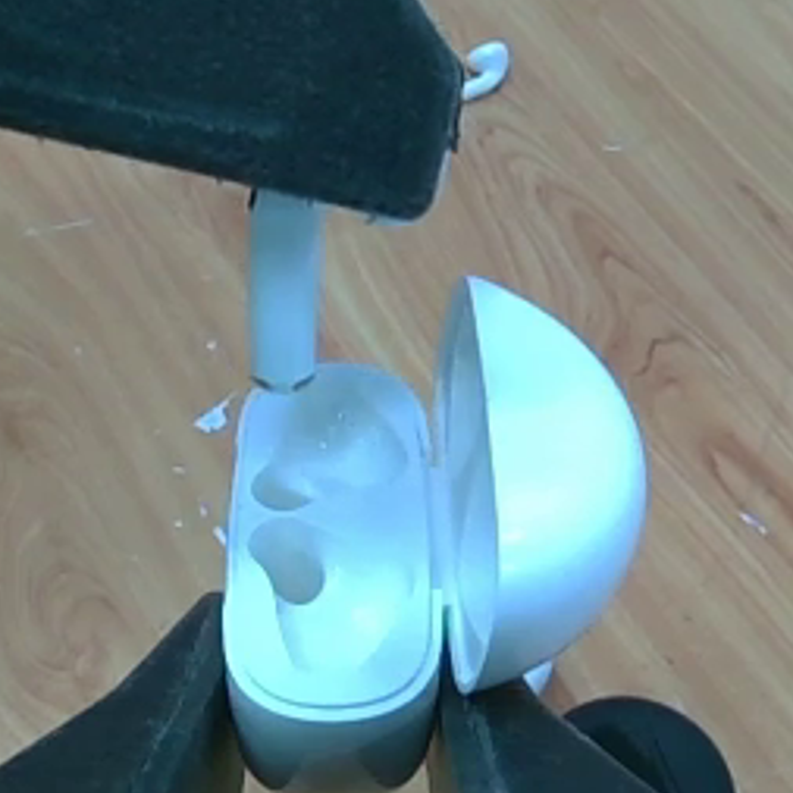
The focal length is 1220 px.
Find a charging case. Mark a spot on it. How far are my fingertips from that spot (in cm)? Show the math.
Where the fingertips would meet: at (339, 629), depth ≈ 14.9 cm
Charging case: at (390, 546), depth ≈ 11.9 cm
Ahead = object depth - fingertip depth = 11.9 - 14.9 = -3.0 cm
Right of the fingertips ≈ 0.6 cm
Down from the fingertips ≈ -1.2 cm
Straight-line distance = sqrt(ahead^2 + right^2 + down^2) = sqrt((-3.0)^2 + 0.6^2 + (-1.2)^2) = 3.3 cm
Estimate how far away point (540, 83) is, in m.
0.467
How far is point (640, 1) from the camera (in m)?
0.507
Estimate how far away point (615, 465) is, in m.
0.110
